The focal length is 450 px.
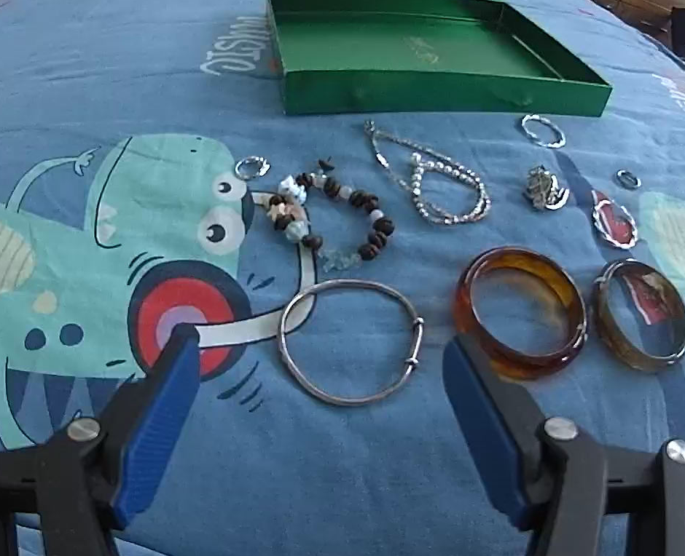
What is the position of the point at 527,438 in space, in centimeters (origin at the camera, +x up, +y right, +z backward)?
(-3.1, 3.5, -7.6)

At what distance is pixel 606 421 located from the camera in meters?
0.189

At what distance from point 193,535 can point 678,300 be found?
0.962 ft

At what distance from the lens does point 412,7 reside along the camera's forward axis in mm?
445

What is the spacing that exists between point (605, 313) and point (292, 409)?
0.171 m

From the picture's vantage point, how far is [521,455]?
72mm

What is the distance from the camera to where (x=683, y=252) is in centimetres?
26.4

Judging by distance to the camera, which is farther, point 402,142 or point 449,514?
point 402,142

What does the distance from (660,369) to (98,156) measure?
1.249 ft

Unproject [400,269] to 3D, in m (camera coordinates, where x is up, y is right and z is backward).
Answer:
(0.004, 0.031, -0.238)

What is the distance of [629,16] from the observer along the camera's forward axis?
134.4cm

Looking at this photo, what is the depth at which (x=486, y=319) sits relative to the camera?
221 mm

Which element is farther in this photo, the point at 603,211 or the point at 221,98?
the point at 221,98

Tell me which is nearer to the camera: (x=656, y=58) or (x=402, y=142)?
(x=402, y=142)

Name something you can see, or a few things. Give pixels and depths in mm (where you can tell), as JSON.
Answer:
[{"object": "amber bangle", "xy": [520, 314]}, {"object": "empty green tray", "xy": [446, 93], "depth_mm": 309}, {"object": "thin silver bangle", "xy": [353, 344]}, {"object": "brooch", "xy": [546, 188], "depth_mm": 264}, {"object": "crystal chain", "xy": [431, 179]}, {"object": "dark brown bangle", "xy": [640, 315]}]

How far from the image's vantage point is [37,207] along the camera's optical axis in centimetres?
23.7

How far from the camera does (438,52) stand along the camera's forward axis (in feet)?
1.279

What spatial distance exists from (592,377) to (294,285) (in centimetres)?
16.3
